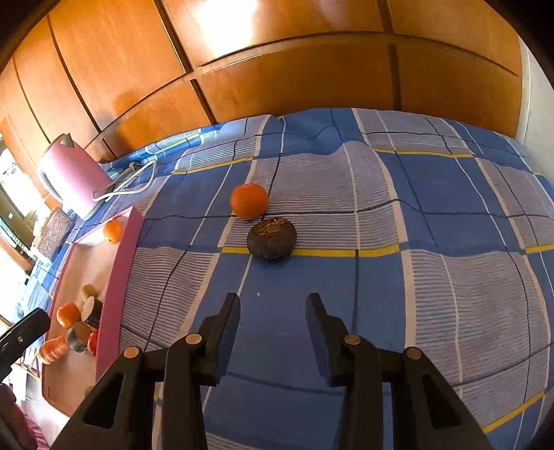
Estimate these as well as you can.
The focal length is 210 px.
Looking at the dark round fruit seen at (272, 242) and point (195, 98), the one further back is point (195, 98).
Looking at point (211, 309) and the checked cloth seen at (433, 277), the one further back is point (211, 309).
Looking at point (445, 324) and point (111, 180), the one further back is point (111, 180).
